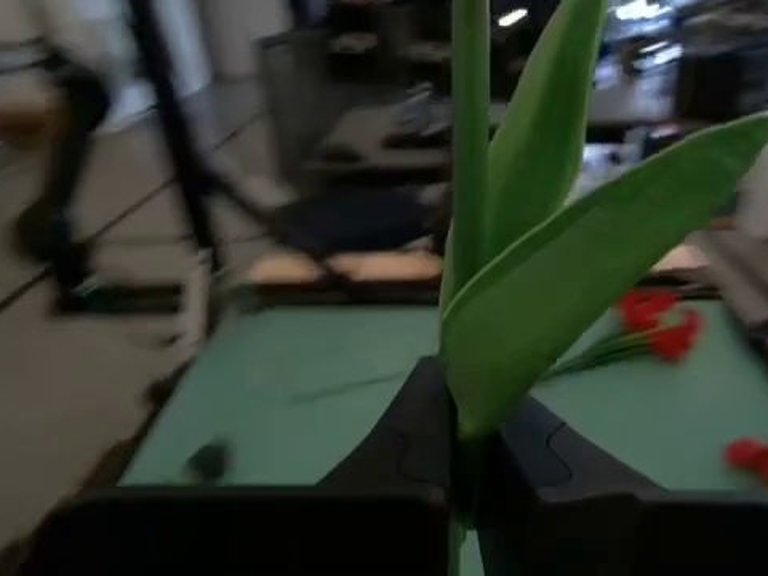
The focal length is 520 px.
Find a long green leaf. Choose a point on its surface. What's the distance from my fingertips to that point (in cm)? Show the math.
Where the fingertips would meet: at (459, 379), depth ≈ 10.9 cm
Long green leaf: at (533, 301), depth ≈ 8.2 cm
Forward = object depth - fingertip depth = 8.2 - 10.9 = -2.7 cm
Right of the fingertips ≈ 0.9 cm
Down from the fingertips ≈ -1.7 cm
Straight-line distance = √(forward² + right² + down²) = √((-2.7)² + 0.9² + (-1.7)²) = 3.3 cm
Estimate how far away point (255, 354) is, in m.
0.689
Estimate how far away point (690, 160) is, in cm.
7.5
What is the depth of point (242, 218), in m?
0.717
